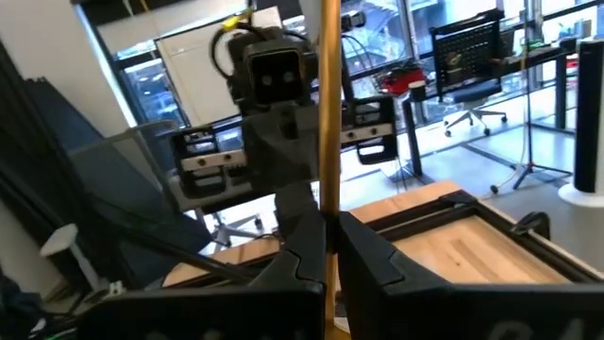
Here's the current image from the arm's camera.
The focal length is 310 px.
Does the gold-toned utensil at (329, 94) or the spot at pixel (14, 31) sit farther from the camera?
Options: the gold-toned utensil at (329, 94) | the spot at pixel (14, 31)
the spot at pixel (14, 31)
